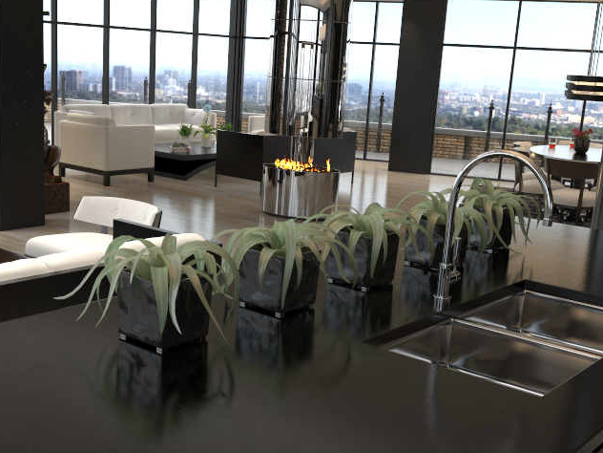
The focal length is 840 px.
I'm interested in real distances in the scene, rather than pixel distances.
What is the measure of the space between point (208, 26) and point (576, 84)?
7533 millimetres

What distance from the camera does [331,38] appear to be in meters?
8.76

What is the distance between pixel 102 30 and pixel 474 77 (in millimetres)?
5859

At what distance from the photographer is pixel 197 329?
5.94ft

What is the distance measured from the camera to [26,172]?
7.77 metres

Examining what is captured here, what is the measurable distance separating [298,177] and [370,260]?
6.75 meters

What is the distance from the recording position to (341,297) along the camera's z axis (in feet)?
7.37

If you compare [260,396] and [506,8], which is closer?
[260,396]

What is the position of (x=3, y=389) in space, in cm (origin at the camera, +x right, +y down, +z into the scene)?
(-54, 29, 149)

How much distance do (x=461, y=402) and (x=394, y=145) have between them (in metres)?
12.4

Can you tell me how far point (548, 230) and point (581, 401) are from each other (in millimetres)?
1869

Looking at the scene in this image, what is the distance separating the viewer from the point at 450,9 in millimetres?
13364

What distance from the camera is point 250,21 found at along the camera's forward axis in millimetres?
15516

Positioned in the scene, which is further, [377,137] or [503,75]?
[377,137]

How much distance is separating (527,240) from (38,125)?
18.8ft

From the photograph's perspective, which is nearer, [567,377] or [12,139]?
[567,377]

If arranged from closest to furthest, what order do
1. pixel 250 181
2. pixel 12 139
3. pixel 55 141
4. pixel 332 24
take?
pixel 12 139 → pixel 332 24 → pixel 250 181 → pixel 55 141

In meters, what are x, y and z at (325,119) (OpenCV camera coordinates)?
(0.25, -1.11, 8.92)

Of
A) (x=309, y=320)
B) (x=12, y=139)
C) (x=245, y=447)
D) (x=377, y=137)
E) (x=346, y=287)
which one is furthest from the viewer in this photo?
(x=377, y=137)

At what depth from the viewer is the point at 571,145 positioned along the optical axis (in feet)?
37.0

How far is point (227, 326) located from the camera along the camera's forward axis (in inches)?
76.3

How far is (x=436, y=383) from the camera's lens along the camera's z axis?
1673 mm

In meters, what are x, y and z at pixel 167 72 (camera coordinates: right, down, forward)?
(-2.29, -2.62, 14.40)
